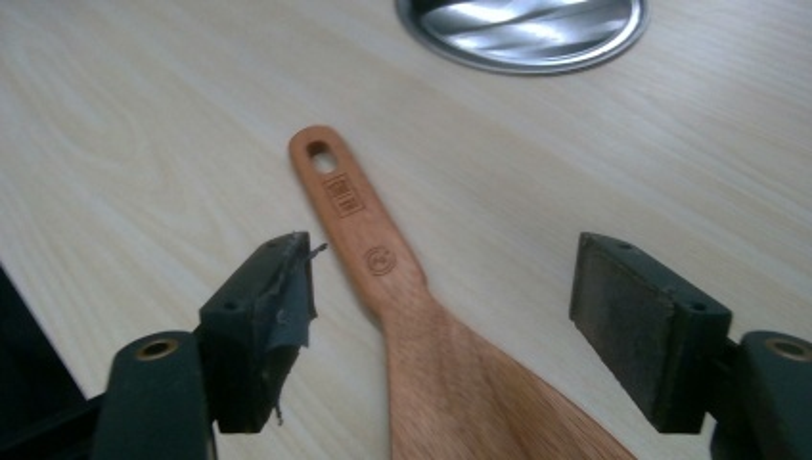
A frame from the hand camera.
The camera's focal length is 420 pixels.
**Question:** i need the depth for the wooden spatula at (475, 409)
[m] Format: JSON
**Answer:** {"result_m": 0.124}

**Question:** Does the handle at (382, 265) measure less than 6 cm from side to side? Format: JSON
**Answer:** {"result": true}

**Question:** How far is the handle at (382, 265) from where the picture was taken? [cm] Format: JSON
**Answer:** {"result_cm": 14.8}

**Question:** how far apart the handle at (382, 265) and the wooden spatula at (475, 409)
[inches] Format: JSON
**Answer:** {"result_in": 2.2}

